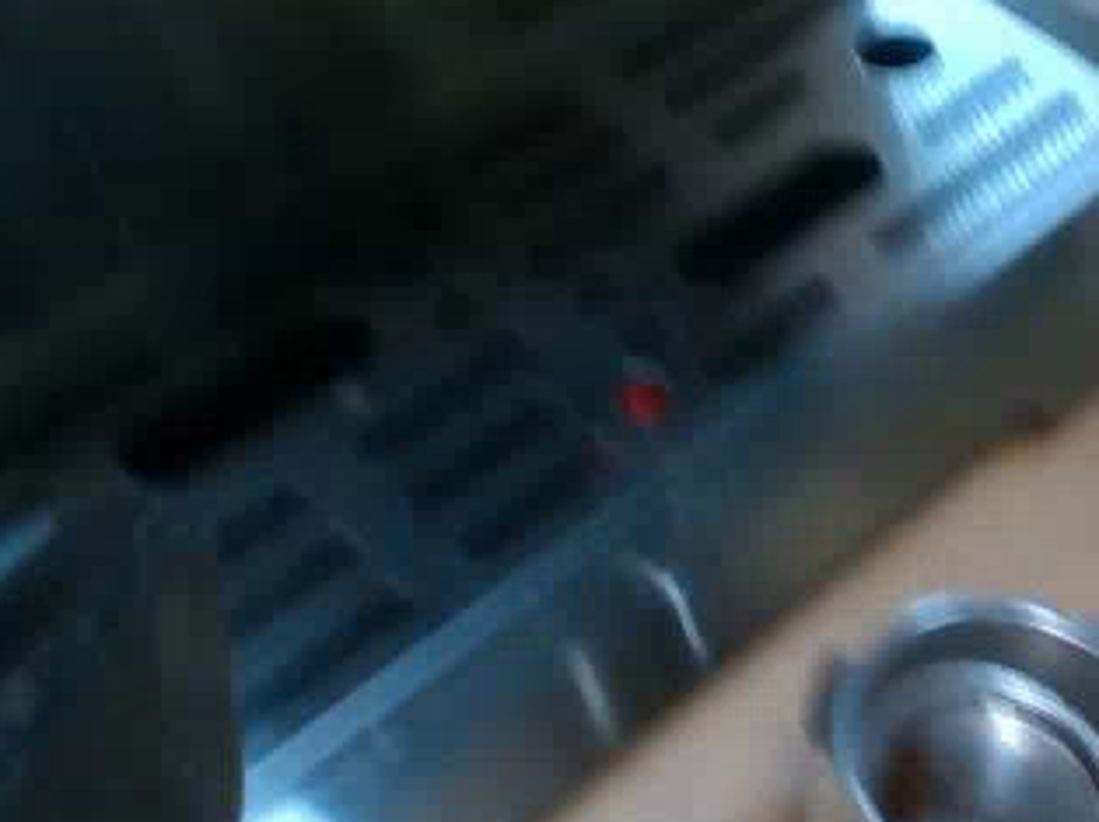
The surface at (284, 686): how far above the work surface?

It's 5.7 centimeters up.

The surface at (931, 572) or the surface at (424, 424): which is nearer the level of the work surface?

The surface at (931, 572) is lower.

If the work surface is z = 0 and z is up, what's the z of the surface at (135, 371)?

It's 5.7 centimeters up.

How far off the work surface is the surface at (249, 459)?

It's 5.7 centimeters up.

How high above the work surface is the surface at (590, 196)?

Its height is 5.7 centimeters.

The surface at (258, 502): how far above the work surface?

Its height is 5.7 centimeters.

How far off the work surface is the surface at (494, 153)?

Its height is 5.7 centimeters.

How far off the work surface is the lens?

The camera is at 37.5 centimeters.

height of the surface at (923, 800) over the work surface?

Its height is 4.6 centimeters.

